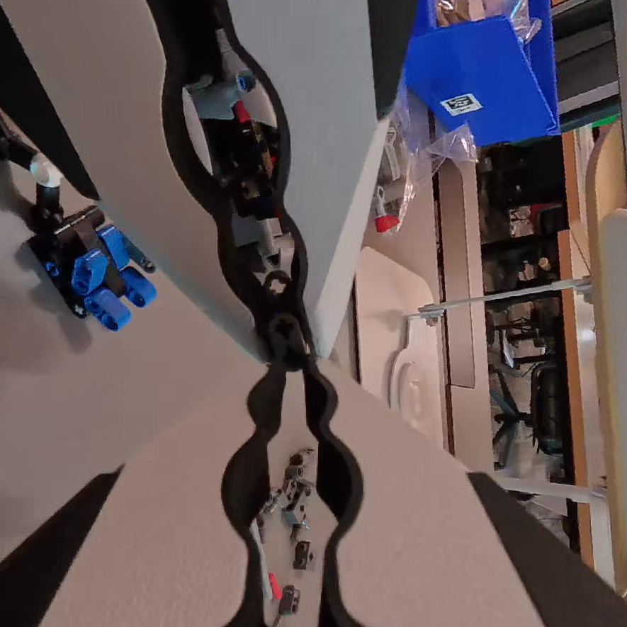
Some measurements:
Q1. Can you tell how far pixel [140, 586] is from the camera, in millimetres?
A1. ~68 millimetres

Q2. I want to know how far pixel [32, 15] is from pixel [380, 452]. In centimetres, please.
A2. ~9.8 centimetres

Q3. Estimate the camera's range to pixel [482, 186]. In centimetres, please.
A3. ~423.8 centimetres

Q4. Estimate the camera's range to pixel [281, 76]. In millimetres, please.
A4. ~119 millimetres

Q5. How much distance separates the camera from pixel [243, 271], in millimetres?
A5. ~143 millimetres

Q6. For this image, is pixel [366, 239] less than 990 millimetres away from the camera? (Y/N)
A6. Y

